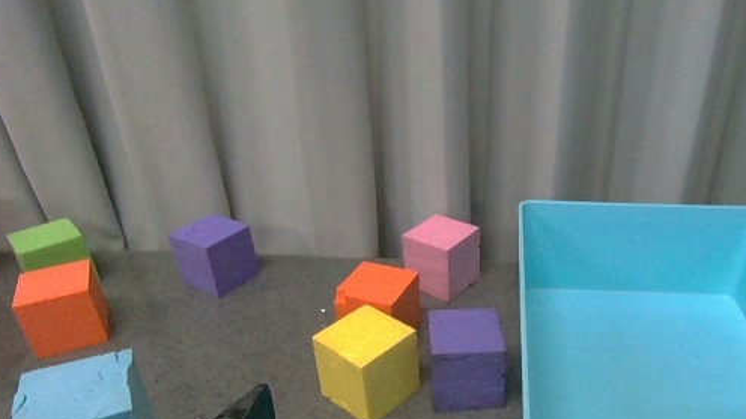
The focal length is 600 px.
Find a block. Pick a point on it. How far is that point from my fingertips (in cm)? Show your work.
Where the fingertips would meet: pixel (506, 401), depth ≈ 10.0 cm
Block: pixel (366, 353), depth ≈ 45.6 cm
Ahead = object depth - fingertip depth = 45.6 - 10.0 = 35.6 cm
Right of the fingertips ≈ -7.9 cm
Down from the fingertips ≈ 4.3 cm
Total distance = sqrt(ahead^2 + right^2 + down^2) = sqrt(35.6^2 + (-7.9)^2 + 4.3^2) = 36.7 cm
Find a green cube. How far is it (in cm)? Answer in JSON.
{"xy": [53, 244], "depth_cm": 62.6}
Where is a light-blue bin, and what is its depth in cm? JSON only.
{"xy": [671, 313], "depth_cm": 60.9}
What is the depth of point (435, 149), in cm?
65.0
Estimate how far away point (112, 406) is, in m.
0.338
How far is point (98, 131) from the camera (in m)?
0.676
